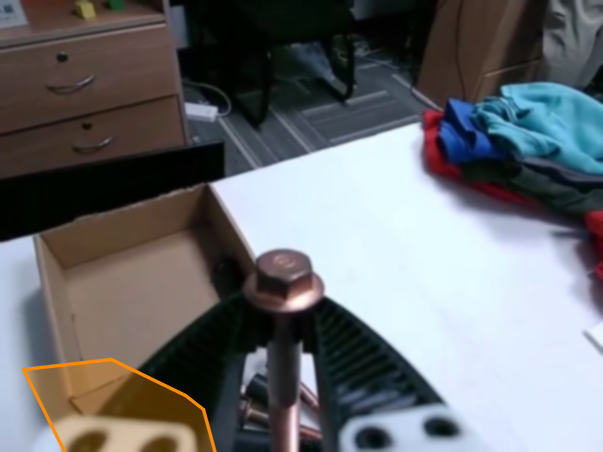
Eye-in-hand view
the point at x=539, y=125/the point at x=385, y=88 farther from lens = the point at x=385, y=88
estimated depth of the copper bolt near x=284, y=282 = 0.116 m
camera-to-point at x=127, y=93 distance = 1.088 m
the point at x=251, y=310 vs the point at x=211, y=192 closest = the point at x=251, y=310
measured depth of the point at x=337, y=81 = 2.149 m
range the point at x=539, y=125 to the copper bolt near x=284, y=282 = 0.427 m
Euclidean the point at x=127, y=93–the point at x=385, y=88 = 1.400 m
